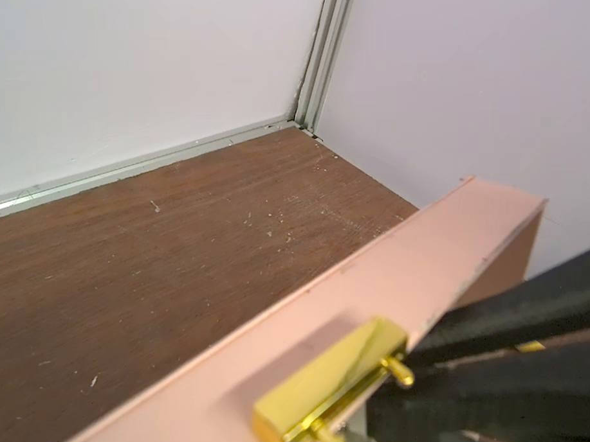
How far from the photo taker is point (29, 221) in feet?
1.329

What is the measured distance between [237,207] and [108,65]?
19.5 centimetres

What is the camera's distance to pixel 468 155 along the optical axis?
1.971 ft

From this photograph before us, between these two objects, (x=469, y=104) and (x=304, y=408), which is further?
(x=469, y=104)

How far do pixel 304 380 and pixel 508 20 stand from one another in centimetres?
56.7

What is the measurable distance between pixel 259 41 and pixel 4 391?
0.464 m

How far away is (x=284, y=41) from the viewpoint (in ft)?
2.009

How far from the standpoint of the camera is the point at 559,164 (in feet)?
1.751

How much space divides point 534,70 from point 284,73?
337mm

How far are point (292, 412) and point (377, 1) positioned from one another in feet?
2.087

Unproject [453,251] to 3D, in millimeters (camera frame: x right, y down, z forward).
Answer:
(47, 8, 128)

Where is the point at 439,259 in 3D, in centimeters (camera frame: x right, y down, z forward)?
(4.2, 1.0, 12.5)

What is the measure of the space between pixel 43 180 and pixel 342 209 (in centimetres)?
33.8

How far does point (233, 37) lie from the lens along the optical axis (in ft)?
1.773

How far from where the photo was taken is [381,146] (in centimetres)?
68.2

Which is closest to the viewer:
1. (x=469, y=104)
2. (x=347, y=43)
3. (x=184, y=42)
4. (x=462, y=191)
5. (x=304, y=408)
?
(x=304, y=408)

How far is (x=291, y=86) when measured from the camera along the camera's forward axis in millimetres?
682

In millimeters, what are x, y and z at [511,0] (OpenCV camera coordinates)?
(261, -249, 507)

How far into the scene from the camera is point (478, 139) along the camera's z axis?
0.585 m

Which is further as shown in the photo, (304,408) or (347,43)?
(347,43)

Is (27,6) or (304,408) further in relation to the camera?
(27,6)

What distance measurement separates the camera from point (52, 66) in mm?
404

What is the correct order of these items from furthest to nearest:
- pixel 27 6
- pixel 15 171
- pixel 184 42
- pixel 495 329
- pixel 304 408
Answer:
pixel 184 42, pixel 15 171, pixel 27 6, pixel 495 329, pixel 304 408
